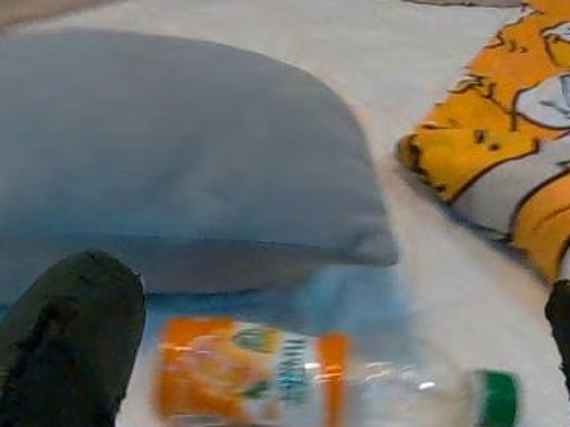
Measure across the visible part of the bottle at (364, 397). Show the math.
Actual span: about 17.2 cm
Opposite edges: (159, 368), (516, 419)
Span in the image = sqrt((516 - 159)^2 + (419 - 368)^2) = 361 px
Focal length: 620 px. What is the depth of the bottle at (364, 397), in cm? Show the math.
Depth = focal length * actual span / span in the image = 620 * 17.2 / 361 = 29.5 cm
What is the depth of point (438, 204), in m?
0.493
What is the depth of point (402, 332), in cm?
37.1
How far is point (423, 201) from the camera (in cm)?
50.0
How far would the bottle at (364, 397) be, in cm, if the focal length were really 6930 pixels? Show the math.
Depth = focal length * actual span / span in the image = 6930 * 17.2 / 361 = 330.2 cm
